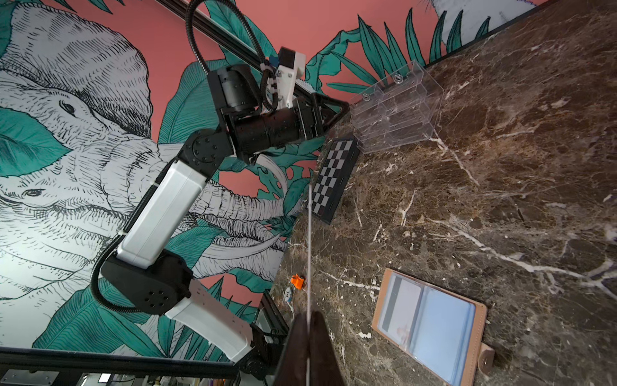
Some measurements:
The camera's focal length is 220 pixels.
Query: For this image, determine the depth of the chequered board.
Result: approx. 63 centimeters
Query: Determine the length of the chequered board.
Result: approx. 23 centimeters
